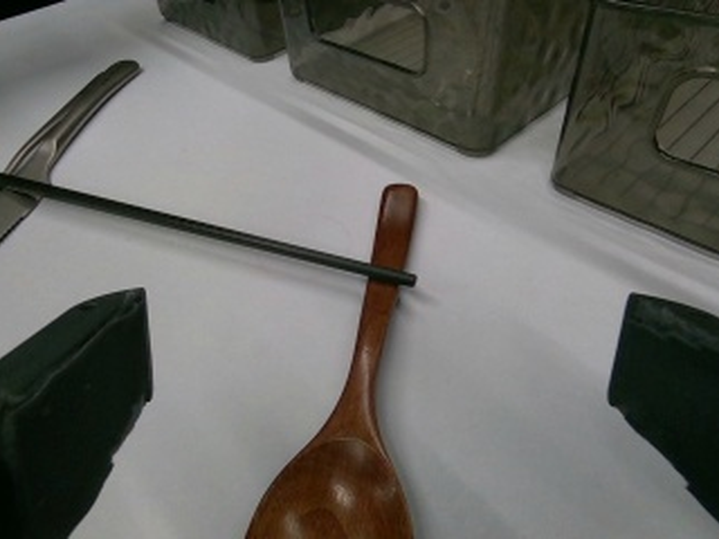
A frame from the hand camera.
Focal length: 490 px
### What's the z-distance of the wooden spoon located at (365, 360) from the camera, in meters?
approximately 0.151 m

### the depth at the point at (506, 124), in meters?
approximately 0.229 m

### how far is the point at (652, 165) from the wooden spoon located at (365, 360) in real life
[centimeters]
approximately 12.5 cm

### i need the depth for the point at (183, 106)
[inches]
approximately 11.7 in

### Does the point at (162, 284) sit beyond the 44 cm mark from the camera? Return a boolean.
false

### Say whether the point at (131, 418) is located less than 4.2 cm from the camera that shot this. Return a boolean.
false

